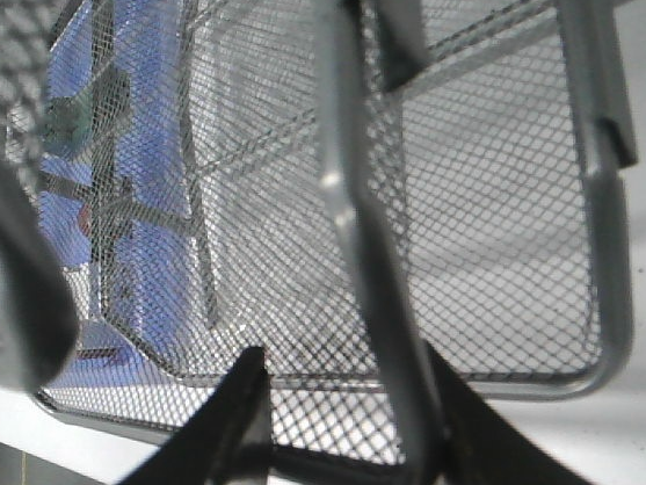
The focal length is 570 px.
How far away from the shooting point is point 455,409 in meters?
0.08

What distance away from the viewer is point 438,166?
222 mm

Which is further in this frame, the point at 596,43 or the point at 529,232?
the point at 529,232

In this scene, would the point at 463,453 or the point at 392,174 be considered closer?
the point at 463,453

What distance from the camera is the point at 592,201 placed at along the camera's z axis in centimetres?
10.9

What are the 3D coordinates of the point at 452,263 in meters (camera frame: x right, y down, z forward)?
(0.050, 0.008, 0.217)

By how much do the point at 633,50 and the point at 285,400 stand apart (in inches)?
6.58

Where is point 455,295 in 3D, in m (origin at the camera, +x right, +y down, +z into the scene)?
(0.050, 0.020, 0.218)

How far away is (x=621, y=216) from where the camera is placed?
108mm

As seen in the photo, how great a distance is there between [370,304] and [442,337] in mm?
163

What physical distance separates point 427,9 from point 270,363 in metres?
0.18

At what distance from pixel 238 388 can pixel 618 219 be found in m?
0.08

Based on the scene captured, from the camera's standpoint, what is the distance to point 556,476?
6.8 centimetres

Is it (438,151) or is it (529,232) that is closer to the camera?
(529,232)

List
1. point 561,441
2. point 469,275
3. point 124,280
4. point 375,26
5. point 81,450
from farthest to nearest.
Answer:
point 81,450
point 124,280
point 469,275
point 561,441
point 375,26

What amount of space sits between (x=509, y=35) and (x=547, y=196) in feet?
0.19

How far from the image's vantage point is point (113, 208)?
0.28 m

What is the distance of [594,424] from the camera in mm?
176

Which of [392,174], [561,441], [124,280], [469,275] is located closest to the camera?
[561,441]

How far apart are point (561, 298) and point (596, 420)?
38 millimetres

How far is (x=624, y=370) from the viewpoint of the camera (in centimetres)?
17.0

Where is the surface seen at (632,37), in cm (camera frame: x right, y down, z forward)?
(9.4, -6.2, 17.3)

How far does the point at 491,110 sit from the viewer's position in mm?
204
